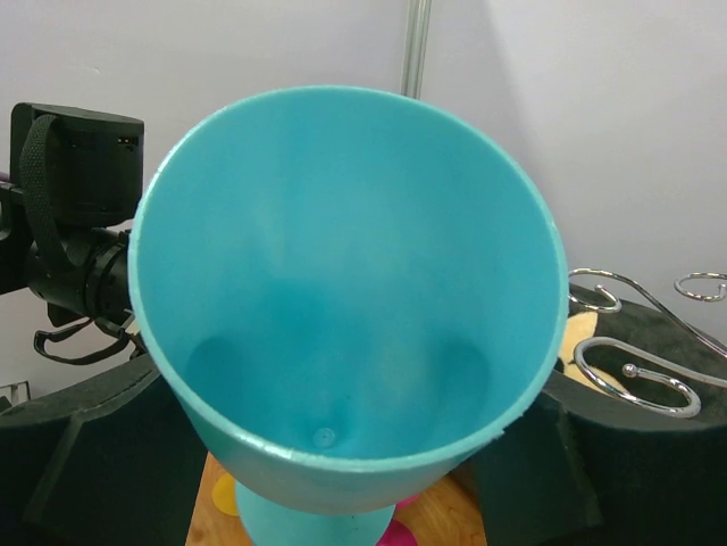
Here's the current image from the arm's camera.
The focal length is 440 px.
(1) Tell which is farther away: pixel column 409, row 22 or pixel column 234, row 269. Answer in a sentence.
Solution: Pixel column 409, row 22 is the farther one.
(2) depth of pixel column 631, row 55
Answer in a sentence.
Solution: I'd say 24.5 inches.
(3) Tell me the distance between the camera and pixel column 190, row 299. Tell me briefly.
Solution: About 3.9 inches from the camera.
